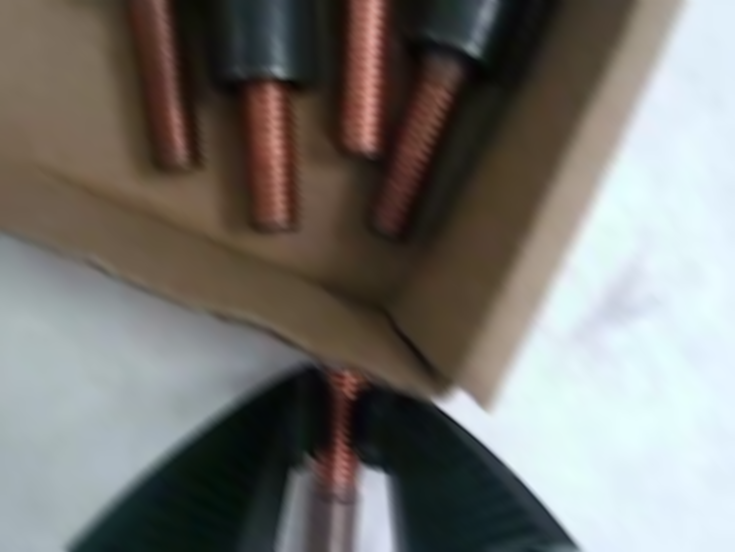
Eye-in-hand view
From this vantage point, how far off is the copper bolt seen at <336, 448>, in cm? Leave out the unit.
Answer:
11.7
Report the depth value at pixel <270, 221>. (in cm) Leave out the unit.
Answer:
11.2
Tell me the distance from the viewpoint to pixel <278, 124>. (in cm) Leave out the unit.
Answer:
10.9
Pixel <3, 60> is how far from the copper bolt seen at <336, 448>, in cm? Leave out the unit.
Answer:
9.3
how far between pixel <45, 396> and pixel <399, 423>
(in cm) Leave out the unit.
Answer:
6.9
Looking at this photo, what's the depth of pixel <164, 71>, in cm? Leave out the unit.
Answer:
10.9
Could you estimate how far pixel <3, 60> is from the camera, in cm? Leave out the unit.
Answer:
11.4
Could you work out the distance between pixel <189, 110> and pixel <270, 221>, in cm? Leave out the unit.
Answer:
2.4
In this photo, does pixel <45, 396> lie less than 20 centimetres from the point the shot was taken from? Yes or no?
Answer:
yes
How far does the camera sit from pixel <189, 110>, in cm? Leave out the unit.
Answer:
11.2
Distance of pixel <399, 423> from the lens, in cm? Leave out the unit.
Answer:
11.3
